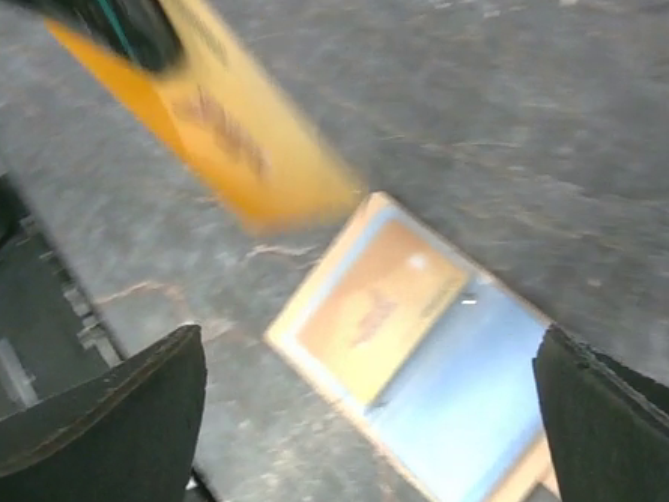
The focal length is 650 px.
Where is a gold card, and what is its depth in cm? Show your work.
Location: (391, 295)
Opposite edges: (329, 370), (430, 244)
Apparent size = √((430 − 329)² + (370 − 244)²) = 161 px
Actual size ≈ 8.5 cm
Distance from the camera = focal length × actual size ÷ apparent size = 650 × 8.5 ÷ 161 = 34.3 cm
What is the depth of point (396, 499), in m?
0.323
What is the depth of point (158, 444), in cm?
10.8
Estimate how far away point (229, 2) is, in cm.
44.6
